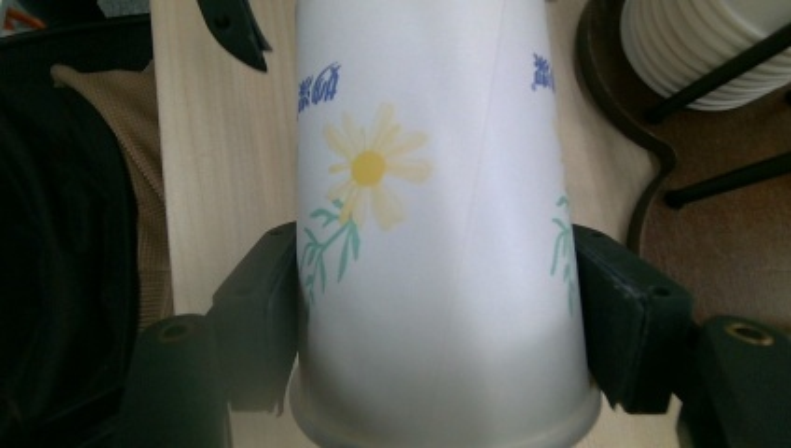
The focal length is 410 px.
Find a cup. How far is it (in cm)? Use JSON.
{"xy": [430, 234], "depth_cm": 5.5}
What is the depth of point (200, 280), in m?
0.170
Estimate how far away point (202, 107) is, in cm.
18.2
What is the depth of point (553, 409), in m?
0.061
